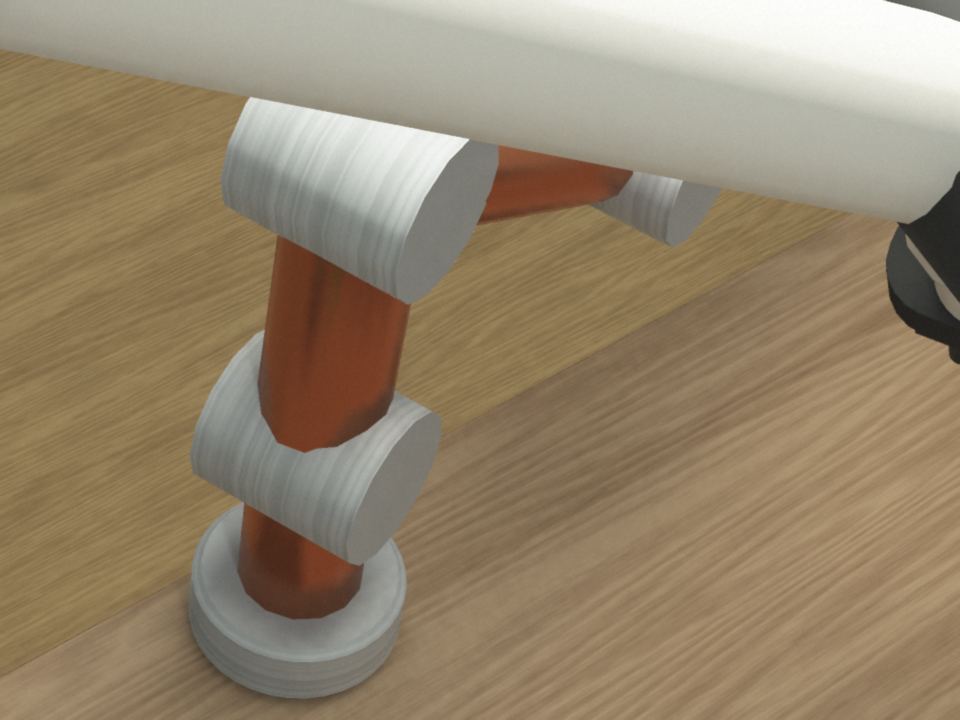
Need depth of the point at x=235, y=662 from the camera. about 1.17 metres
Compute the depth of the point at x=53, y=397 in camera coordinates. about 2.17 metres
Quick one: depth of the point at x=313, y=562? about 1.14 metres
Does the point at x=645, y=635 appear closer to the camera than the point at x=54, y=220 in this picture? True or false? true
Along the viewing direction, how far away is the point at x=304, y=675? about 1.16 metres
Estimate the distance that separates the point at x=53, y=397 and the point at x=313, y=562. about 1.07 metres
